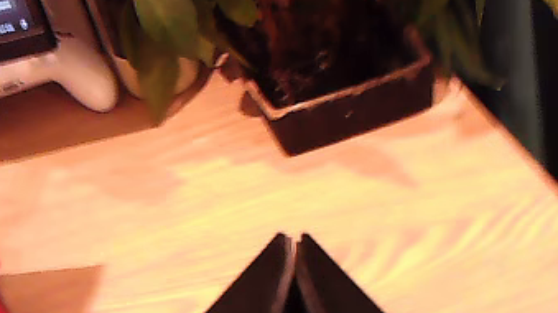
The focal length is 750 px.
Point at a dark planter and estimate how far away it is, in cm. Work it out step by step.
Position in the image: (316, 122)
Opposite edges: (266, 118), (431, 67)
Size in the image = sqrt((431 - 266)**2 + (118 - 67)**2) = 173 px
Physical size ~ 11.8 cm
Distance from the camera = focal length * physical size / size in the image = 750 * 11.8 / 173 = 51.2 cm
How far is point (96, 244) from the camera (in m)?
0.483
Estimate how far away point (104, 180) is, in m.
0.535
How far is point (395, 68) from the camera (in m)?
0.553
